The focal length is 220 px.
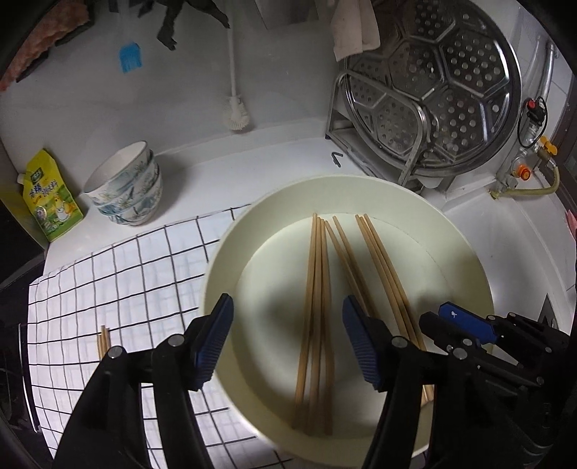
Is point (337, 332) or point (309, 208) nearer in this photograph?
point (337, 332)

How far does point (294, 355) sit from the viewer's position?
0.620 feet

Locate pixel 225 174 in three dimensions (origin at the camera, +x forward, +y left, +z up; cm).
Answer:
(36.5, 10.9, 11.9)

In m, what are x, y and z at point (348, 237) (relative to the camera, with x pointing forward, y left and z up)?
(0.263, -0.074, 0.005)

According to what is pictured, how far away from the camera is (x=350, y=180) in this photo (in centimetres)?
24.7

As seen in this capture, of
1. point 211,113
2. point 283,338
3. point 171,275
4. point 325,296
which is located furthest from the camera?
point 211,113

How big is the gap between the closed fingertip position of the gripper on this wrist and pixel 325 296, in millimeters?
101

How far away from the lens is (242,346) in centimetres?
19.1

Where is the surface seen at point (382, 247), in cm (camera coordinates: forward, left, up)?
(25.4, -11.6, -0.7)

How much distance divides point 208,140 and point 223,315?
1.179ft

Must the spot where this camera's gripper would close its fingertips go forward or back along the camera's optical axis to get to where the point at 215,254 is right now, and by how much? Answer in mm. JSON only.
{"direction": "forward", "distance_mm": 48}

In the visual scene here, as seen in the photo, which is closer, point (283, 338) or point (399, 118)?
point (283, 338)

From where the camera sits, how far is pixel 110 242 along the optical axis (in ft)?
0.908

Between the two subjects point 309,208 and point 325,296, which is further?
point 309,208

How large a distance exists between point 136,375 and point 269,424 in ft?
0.397

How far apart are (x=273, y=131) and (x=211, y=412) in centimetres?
45.7

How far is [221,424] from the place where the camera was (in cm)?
16.1

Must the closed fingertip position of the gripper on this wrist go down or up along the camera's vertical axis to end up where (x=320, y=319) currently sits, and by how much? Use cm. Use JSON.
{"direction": "down", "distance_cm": 4.1}

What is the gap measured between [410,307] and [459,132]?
22.3 cm

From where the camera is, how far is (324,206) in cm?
26.8

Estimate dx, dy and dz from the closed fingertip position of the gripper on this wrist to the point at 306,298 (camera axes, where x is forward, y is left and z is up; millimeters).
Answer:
(89, -19, -23)

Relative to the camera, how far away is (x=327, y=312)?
0.213 m

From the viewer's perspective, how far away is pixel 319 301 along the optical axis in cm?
21.8

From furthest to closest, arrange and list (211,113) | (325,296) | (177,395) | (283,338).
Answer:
(211,113) > (325,296) > (283,338) > (177,395)

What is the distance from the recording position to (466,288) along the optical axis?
199mm

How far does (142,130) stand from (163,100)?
0.065 m

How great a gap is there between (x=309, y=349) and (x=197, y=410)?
140 mm
